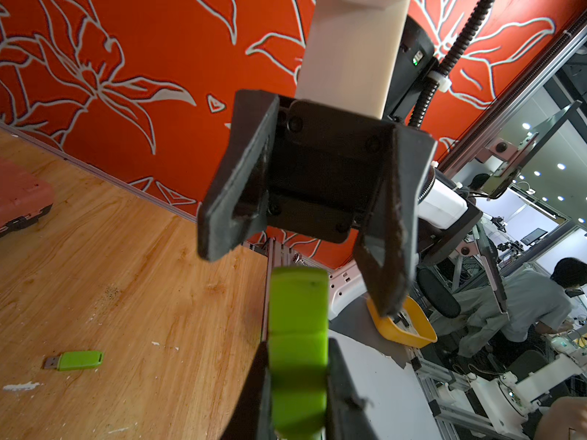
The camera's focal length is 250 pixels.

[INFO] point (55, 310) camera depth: 36.0 centimeters
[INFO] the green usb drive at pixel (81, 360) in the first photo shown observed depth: 33.3 centimeters
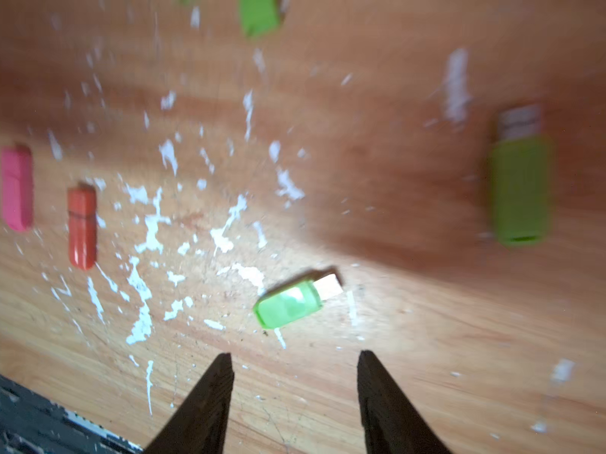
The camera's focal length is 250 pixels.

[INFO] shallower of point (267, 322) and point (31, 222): Point (267, 322)
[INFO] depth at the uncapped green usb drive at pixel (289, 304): 15.4 centimeters
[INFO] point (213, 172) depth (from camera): 15.5 centimeters
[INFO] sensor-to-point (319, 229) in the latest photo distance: 14.8 centimeters
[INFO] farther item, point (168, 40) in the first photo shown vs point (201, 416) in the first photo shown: Point (168, 40) in the first photo shown
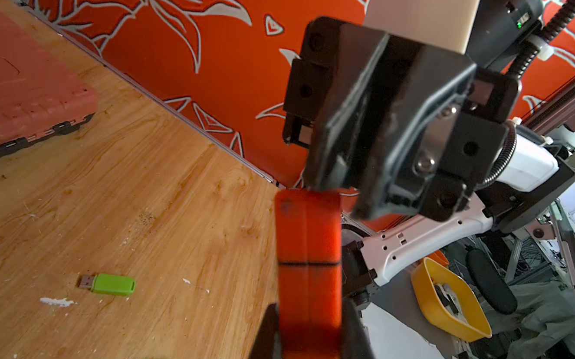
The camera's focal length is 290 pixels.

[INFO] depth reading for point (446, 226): 43.5 centimeters
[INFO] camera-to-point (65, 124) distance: 43.7 centimeters
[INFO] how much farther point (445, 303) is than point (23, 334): 49.9 centimeters
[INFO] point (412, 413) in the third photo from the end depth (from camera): 60.4 centimeters
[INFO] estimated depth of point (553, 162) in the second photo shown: 11.7 centimeters
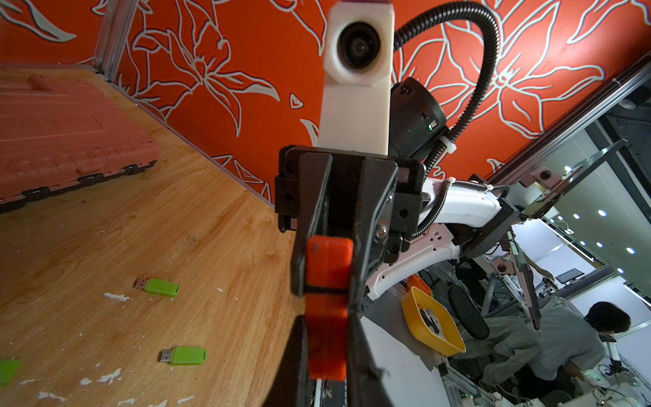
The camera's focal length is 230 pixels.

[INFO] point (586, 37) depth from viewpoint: 52.6 centimeters
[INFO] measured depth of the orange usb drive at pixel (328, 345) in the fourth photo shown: 8.6 centimeters
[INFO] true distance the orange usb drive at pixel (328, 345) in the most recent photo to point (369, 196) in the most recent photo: 6.8 centimeters
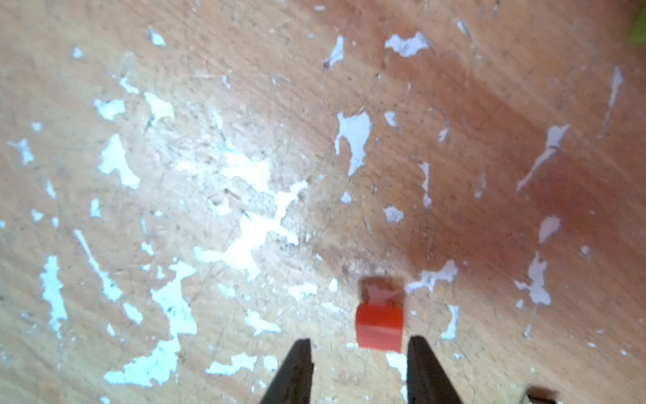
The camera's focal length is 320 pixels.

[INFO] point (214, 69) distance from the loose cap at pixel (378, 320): 9.2 centimeters
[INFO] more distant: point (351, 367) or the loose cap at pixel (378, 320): Point (351, 367)
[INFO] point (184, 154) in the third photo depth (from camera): 58.8 centimeters
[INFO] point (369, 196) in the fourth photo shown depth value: 12.3 centimeters
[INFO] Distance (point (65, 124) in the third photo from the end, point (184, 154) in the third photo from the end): 19.0 centimeters
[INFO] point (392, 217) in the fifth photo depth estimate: 10.8 centimeters
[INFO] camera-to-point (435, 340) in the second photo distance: 14.5 centimeters
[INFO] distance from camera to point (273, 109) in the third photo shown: 69.5 centimeters
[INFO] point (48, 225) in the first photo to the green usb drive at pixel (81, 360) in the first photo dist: 23.9 centimeters
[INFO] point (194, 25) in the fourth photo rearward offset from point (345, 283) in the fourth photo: 48.8 centimeters
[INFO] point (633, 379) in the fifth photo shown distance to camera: 11.7 centimeters
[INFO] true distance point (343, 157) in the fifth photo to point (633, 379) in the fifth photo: 13.8 centimeters
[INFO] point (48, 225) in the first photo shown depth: 43.4 centimeters
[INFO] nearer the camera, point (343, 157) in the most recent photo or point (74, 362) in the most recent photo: Point (343, 157) in the most recent photo
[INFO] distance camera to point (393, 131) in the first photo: 12.2 centimeters
